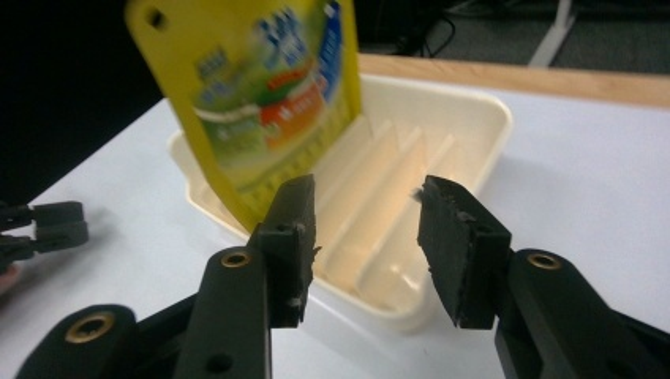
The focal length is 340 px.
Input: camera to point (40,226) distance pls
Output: Approx. 342 millimeters.
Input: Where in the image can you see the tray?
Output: (466,125)
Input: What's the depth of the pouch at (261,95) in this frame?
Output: Approx. 197 millimeters.
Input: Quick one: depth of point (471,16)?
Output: Approx. 1821 millimeters.
